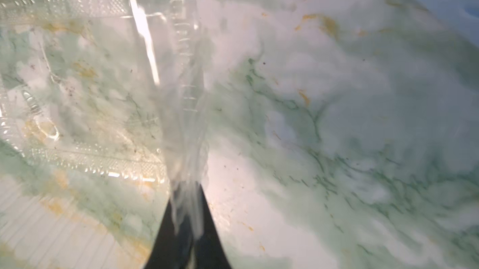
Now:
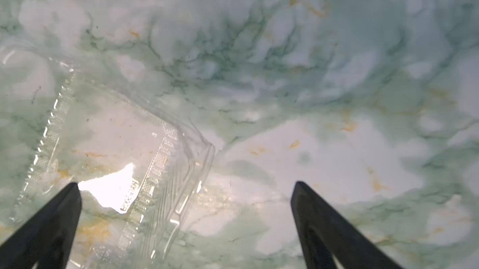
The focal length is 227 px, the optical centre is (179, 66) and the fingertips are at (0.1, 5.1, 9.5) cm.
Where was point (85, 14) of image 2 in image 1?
[257, 42]
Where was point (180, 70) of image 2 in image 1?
[337, 171]
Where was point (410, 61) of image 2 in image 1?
out of view
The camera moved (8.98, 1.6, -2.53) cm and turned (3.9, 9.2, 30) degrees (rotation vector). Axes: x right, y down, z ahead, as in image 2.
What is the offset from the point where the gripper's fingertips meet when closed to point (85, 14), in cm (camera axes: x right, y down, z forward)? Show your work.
In image 1: (257, 42)
Lens distortion: small
Corrected for the turn = (257, 42) rotated by (-3.9, -9.2, -30) degrees = (202, 32)
Disparity in x = 202 - 85 = 117 px
Pixels from centre = 202 - 179 = 23 px
Depth = (focal length * move right - pixels from centre * move ahead) / disparity = (227 * 8.98 - 23 * (-2.53)) / 117 = (2038.46 - (-58.19)) / 117 = 2096.65 / 117 = 17.9 cm
Right of the camera ≈ -7.5 cm
Down from the camera ≈ -3.8 cm
Offset = (right, down, depth) - fingertips = (-7.5, -3.8, 17.9) - (0.1, 5.1, 9.5) = (-7.6, -8.9, 8.4) cm
Between the fingers? no
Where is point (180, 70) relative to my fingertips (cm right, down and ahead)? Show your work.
In image 1: (337, 171)
Lens distortion: small
Corrected for the turn = (337, 171) rotated by (-3.9, -9.2, -30) degrees = (323, 100)
Disparity in x = 323 - 180 = 143 px
Pixels from centre = 323 - 179 = 144 px
Depth = (focal length * move right - pixels from centre * move ahead) / disparity = (227 * 8.98 - 144 * (-2.53)) / 143 = (2038.46 - (-364.32)) / 143 = 2402.78 / 143 = 16.8 cm
Right of the camera = (x - centre x) * depth / focal length = (180 - 179) * 16.8 / 227 = 0.1 cm
Down from the camera = (y - centre y) * depth / focal length = (70 - 66) * 16.8 / 227 = 0.3 cm
Offset = (right, down, depth) - fingertips = (0.1, 0.3, 16.8) - (0.1, 5.1, 9.5) = (0.0, -4.8, 7.3) cm
Between the fingers? no
